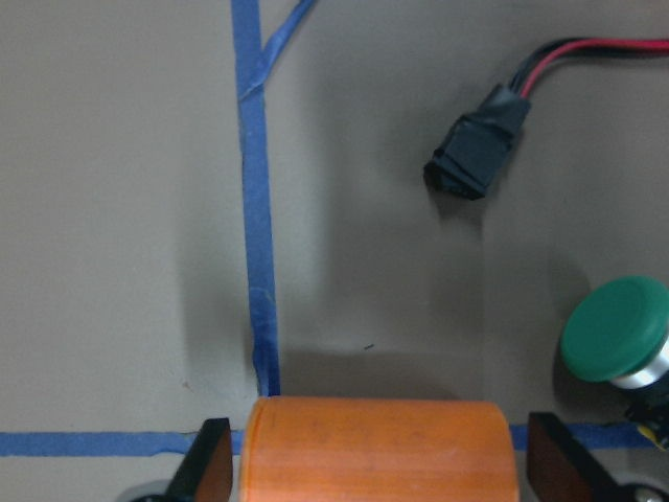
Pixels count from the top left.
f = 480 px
Judging from the image, how far is the spot at (24, 114) from the spot at (92, 153)? I need it in inches. Leave out the unit.
1.2
For this image, determine the depth of the spot at (521, 107). I need it in inches. Leave out the unit.
6.2
How far does the camera sit from the spot at (92, 153)? I need it in inches. Leave out the unit.
7.1
If I'm looking through this camera, how far away is the spot at (29, 154)? I need it in inches. Leave out the unit.
7.1
Can you tell how far the spot at (338, 435) is from the camera? I need it in inches. Leave out the unit.
5.4
How much deeper does the spot at (72, 164) sit in the image than the spot at (350, 485)? I need it in inches. Leave out the unit.
2.0
What depth does the camera see the spot at (24, 114) at? I need it in inches. Leave out the unit.
7.1
What is the true 3D distance from the spot at (72, 164) to the spot at (338, 435)? I need it in inches. Leave out the unit.
5.4
